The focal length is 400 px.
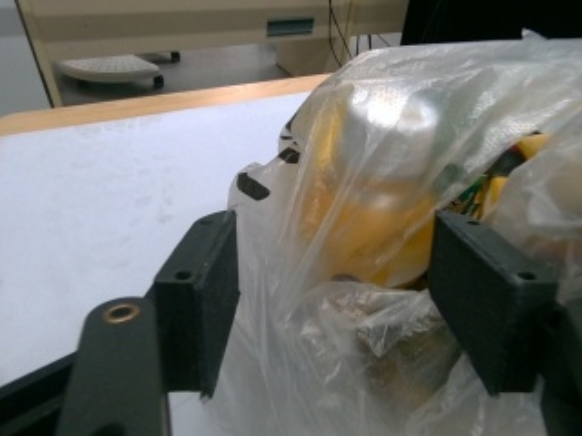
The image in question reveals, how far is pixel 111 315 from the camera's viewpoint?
0.066 metres

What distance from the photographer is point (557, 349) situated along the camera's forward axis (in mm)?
66

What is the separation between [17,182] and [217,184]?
16.8 cm

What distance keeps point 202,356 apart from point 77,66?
1.976m

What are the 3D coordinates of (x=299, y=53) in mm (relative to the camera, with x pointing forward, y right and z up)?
(1969, 41, 826)

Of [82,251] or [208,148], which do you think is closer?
[82,251]

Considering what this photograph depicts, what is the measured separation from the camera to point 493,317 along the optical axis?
7.5 cm

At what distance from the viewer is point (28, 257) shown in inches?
10.83

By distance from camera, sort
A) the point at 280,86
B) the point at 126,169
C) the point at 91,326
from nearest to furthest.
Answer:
the point at 91,326 < the point at 126,169 < the point at 280,86

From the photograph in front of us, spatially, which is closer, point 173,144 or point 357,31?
point 173,144

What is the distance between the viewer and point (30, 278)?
0.857 feet

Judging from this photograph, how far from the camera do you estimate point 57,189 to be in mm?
332

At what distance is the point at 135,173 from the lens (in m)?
0.360

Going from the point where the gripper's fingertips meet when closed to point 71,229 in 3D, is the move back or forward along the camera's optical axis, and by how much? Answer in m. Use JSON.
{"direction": "forward", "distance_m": 0.187}

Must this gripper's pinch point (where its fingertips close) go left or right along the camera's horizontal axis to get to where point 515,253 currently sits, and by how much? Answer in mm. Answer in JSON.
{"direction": "right", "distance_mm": 35}

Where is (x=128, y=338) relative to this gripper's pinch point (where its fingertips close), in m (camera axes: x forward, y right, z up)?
(-0.053, -0.035, -0.012)

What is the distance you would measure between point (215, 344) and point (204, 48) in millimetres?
1555

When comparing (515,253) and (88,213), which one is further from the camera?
(88,213)

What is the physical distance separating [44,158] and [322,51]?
164.2cm

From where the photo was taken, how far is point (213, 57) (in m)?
2.160

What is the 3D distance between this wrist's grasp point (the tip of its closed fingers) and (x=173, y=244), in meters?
0.212

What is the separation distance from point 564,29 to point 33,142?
1424 mm

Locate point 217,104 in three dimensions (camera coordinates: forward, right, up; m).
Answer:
(0.511, -0.096, 0.148)

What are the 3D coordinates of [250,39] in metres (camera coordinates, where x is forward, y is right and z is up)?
(1.519, -0.158, 0.694)

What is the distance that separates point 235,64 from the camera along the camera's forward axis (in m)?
2.120

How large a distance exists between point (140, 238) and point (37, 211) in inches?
3.52

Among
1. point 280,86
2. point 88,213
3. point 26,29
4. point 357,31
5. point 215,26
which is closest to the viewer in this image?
point 88,213
